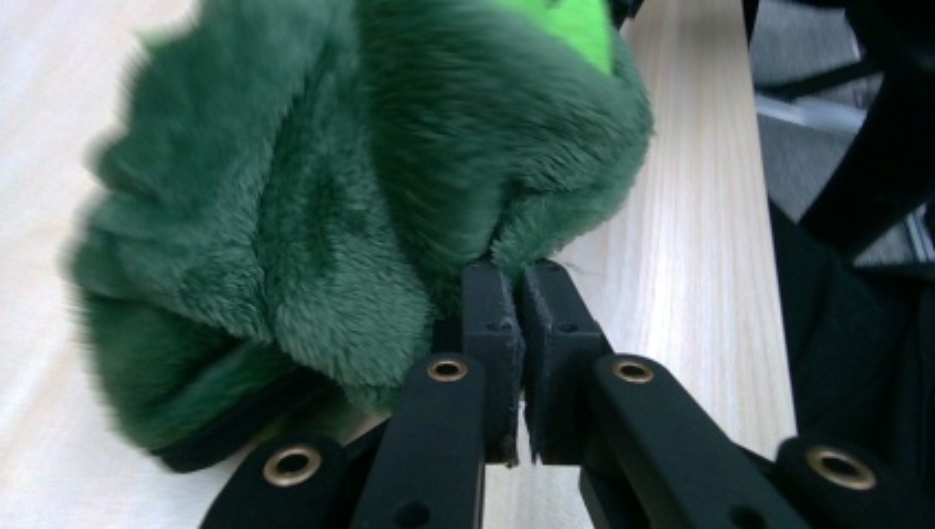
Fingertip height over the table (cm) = 4
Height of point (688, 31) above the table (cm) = 0
